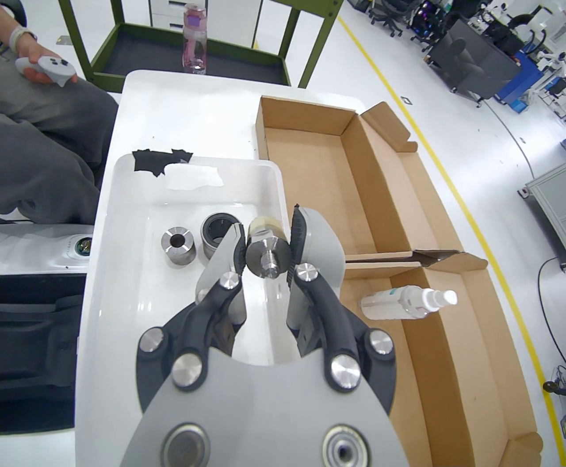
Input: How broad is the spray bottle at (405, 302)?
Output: 42 mm
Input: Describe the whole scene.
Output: A gripper holds a cylindrical metal part above a white tray containing other metal parts, next to open cardboard boxes, one with a clear-and-white bottle in it. A seated person holding a white device is at the left, and a green cart with a pink bottle stands behind the table. The background is a workspace with a pale floor, a yellow line, chairs and equipment.
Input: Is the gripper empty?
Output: No, it is holding a metal part.
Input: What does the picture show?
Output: A robot gripper holds a metal part over a white tray, with open cardboard boxes beside it.
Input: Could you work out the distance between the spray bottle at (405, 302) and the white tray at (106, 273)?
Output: 349 mm
